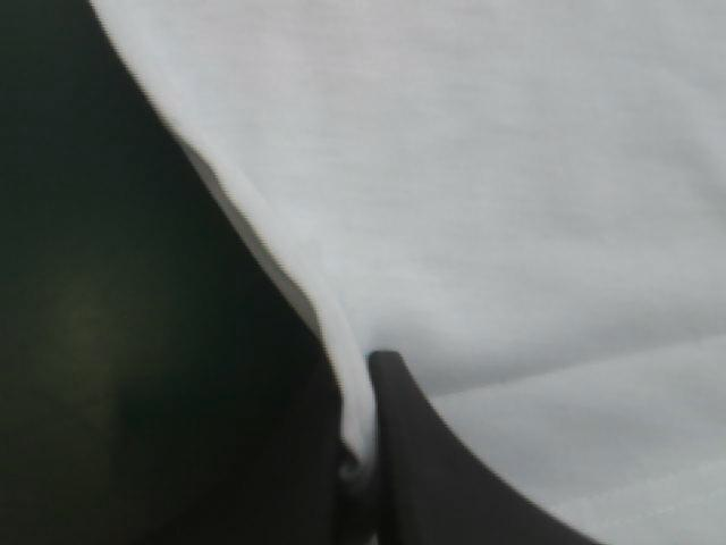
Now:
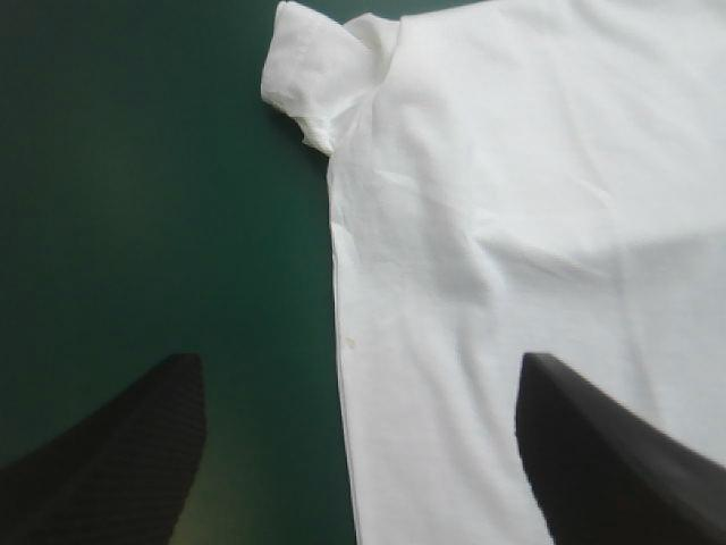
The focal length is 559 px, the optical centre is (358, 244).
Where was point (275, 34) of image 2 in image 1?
out of view
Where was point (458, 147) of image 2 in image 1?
out of view
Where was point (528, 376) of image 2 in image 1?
on the gripper
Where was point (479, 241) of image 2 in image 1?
out of view
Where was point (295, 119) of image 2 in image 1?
out of view
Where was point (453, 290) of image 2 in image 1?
out of view
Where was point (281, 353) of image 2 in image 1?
out of view
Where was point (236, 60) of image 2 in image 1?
out of view
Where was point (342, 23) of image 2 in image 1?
out of view
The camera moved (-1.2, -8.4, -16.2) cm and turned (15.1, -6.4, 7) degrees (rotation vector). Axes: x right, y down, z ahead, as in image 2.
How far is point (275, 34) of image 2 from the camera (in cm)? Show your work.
In image 1: out of view, so can't triangulate
Depth by eye ≈ 34.0 cm
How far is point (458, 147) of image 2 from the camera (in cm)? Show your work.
In image 1: out of view, so can't triangulate
Depth by eye ≈ 31.7 cm
